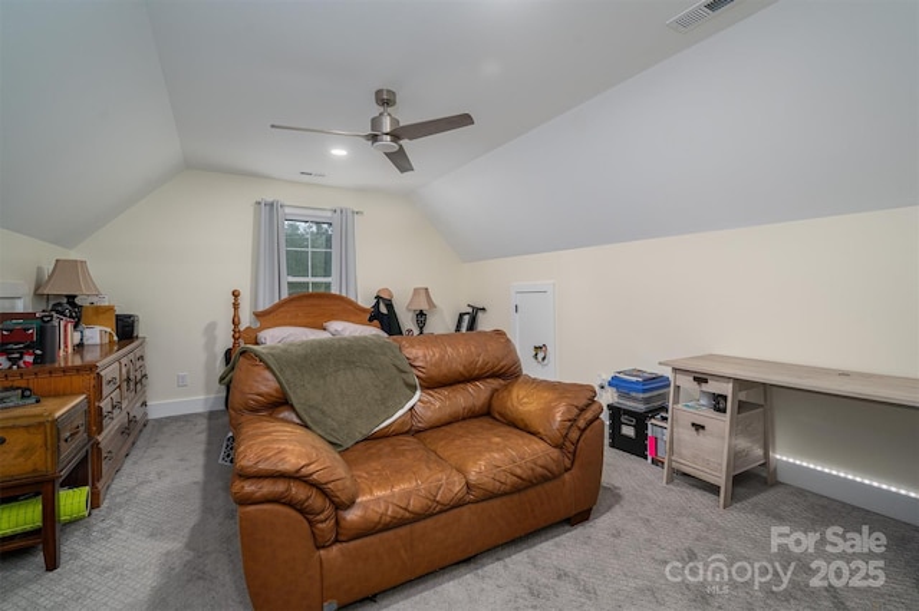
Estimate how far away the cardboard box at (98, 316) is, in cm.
320.9
